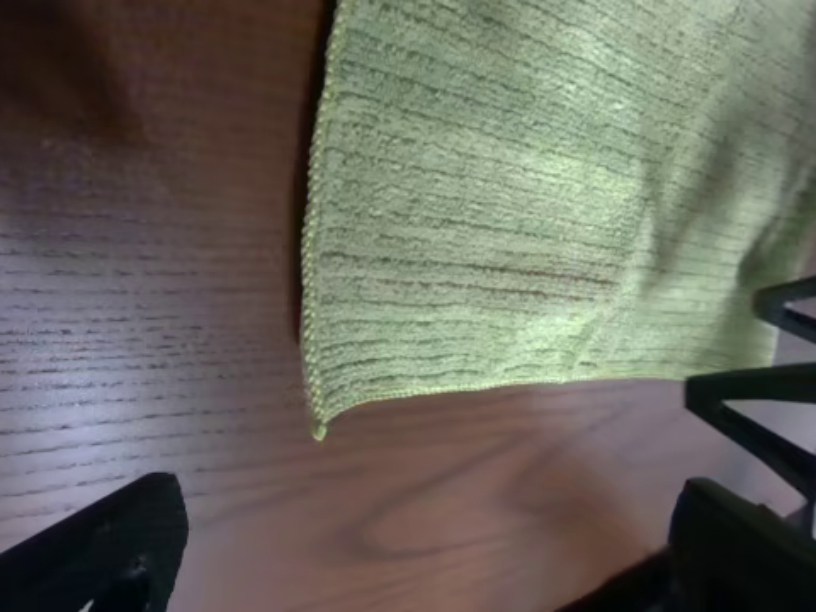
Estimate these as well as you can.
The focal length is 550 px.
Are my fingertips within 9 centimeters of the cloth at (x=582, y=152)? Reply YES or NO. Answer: NO
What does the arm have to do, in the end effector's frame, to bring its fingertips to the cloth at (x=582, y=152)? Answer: right 5.8 centimeters, then up 3.4 centimeters, then forward 13.4 centimeters
